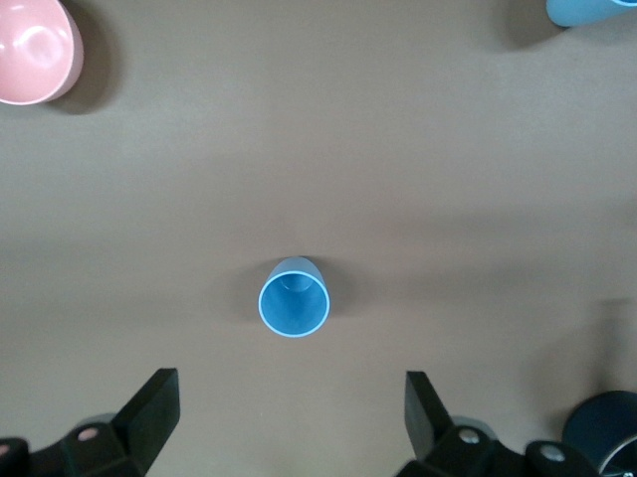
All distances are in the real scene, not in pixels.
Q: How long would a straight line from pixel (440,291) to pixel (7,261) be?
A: That's roughly 23.7 inches.
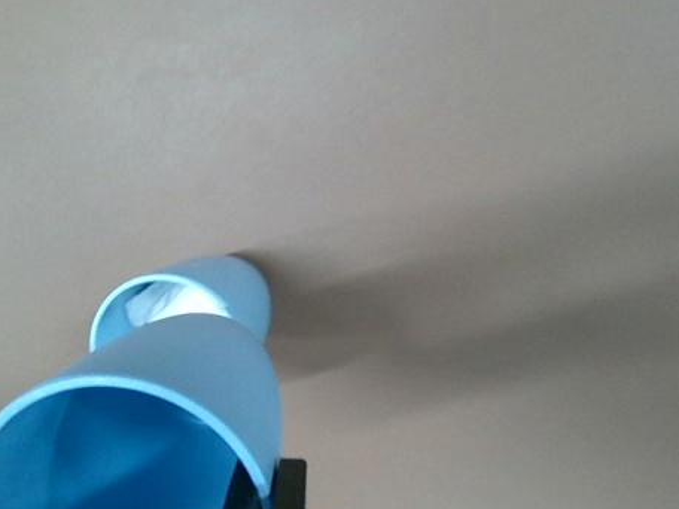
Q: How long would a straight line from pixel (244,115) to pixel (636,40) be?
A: That's roughly 8.6 inches.
